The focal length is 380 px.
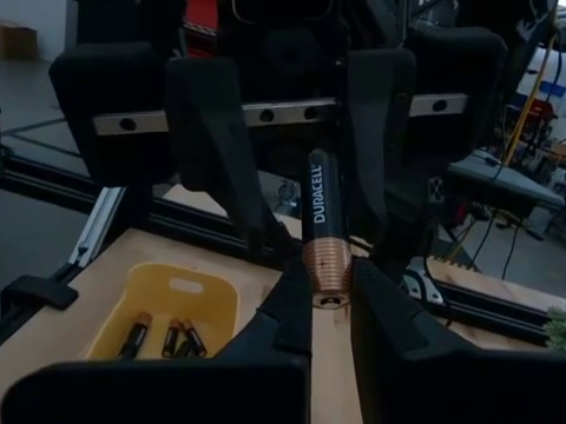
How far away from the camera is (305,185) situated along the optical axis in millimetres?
123

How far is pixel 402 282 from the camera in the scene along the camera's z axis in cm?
52.8

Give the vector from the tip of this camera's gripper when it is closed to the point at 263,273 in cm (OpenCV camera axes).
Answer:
(-3.7, 6.3, 39.6)

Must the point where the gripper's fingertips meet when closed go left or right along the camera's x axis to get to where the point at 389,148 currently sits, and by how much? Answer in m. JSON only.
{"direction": "right", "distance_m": 0.035}

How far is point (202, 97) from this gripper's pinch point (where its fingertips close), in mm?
81

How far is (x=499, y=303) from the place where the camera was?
57.0 cm

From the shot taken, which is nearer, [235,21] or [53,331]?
[235,21]

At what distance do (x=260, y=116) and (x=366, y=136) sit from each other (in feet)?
0.171

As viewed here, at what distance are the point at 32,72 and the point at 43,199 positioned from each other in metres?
4.199

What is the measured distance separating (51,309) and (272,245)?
26.1cm

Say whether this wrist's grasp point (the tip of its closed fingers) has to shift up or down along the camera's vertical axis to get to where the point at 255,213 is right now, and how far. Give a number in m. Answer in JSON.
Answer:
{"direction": "up", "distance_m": 0.018}

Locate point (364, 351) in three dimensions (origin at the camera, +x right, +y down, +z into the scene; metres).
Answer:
(0.017, 0.029, 0.080)

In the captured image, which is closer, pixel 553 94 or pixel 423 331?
pixel 423 331

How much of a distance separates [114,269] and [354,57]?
15.01 inches

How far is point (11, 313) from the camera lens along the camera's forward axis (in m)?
0.342

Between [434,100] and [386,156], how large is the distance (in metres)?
0.035

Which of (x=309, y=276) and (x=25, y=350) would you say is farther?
(x=25, y=350)

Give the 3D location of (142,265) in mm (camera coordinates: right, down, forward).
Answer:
(-130, 50, 356)

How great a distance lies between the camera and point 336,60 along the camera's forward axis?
0.558 ft

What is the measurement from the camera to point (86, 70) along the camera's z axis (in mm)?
146

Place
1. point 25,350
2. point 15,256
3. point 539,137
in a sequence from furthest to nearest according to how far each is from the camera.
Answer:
point 539,137, point 15,256, point 25,350

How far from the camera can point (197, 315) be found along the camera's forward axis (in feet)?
1.249

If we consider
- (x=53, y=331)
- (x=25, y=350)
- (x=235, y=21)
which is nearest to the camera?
(x=235, y=21)

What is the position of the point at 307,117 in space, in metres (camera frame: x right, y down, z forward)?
(0.011, -0.043, 0.173)

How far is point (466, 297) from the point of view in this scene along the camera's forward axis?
565mm

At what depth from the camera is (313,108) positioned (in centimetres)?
17.1

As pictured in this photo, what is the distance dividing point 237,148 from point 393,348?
0.088 metres
